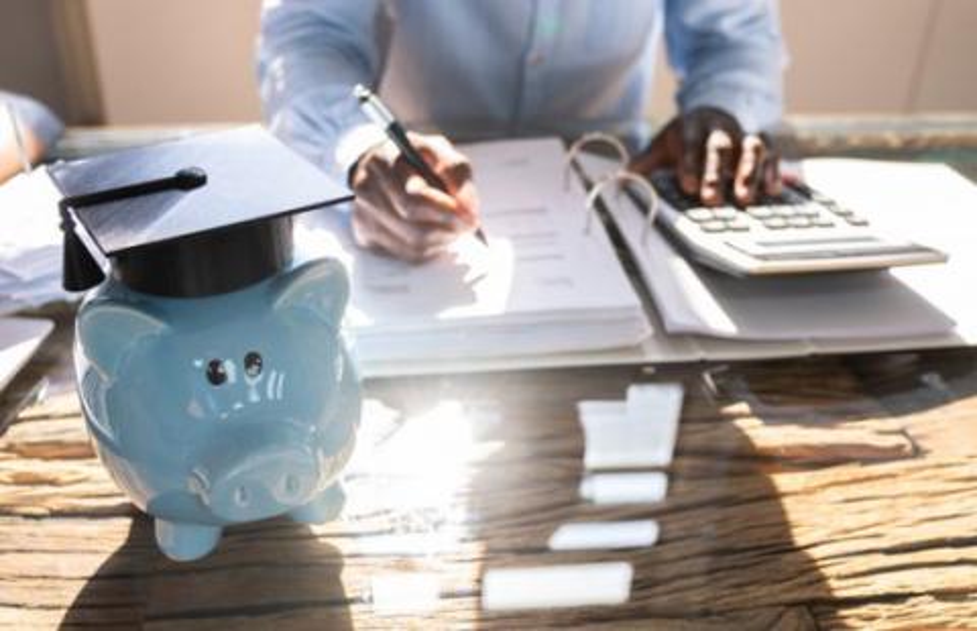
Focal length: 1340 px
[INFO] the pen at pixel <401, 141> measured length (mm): 131
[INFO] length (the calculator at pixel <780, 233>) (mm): 203
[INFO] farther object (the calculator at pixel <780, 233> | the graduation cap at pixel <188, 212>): calculator
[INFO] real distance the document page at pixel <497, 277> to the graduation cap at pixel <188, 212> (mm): 280
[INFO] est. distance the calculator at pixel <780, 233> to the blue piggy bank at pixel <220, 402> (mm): 407
